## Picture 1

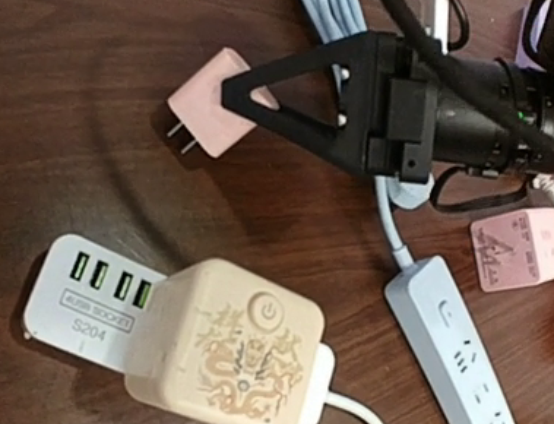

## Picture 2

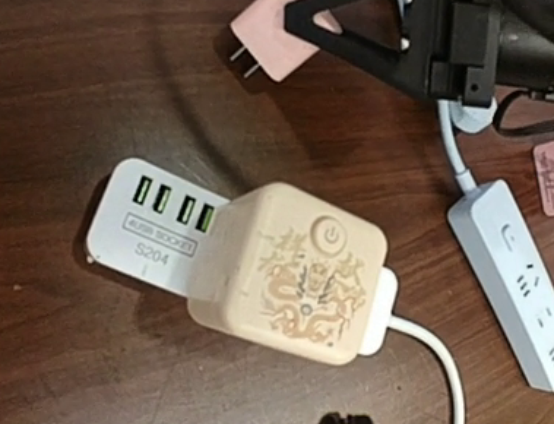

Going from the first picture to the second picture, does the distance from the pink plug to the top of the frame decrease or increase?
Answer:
decrease
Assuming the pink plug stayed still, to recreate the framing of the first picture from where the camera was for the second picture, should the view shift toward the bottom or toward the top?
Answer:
toward the top
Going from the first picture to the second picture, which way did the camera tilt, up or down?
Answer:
down
